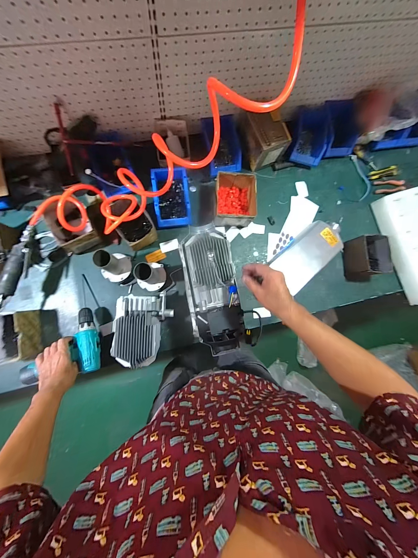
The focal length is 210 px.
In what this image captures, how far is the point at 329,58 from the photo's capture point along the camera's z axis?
0.629 meters

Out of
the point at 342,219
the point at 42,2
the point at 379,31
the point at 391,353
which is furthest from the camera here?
the point at 391,353

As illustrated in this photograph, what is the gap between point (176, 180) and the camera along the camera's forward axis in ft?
2.453

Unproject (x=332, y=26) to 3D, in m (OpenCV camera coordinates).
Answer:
(0.316, -0.647, 0.546)

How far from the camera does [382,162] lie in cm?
87.1

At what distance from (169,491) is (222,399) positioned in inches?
6.33

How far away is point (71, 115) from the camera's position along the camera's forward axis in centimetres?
62.3

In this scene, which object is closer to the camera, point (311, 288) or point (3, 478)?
point (3, 478)

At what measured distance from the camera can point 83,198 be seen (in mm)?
713

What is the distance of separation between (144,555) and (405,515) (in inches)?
8.04

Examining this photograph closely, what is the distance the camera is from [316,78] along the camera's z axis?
0.682 metres

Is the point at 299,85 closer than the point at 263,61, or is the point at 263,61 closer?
the point at 263,61

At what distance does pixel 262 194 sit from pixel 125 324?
67.0 centimetres

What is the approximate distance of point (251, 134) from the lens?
720mm

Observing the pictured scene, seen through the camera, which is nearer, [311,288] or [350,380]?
[350,380]

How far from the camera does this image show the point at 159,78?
22.65 inches

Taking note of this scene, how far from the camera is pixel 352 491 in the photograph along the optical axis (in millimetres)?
184

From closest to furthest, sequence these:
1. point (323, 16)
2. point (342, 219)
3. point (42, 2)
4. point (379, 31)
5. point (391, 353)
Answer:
point (42, 2) < point (323, 16) < point (379, 31) < point (342, 219) < point (391, 353)

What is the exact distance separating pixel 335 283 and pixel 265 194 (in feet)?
1.429

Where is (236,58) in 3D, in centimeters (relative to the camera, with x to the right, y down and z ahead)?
(7.3, -59.1, 57.1)

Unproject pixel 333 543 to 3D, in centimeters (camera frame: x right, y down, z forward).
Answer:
(8.0, 17.0, 13.7)

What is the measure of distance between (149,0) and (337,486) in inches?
32.11

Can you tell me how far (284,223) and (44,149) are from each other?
882 mm
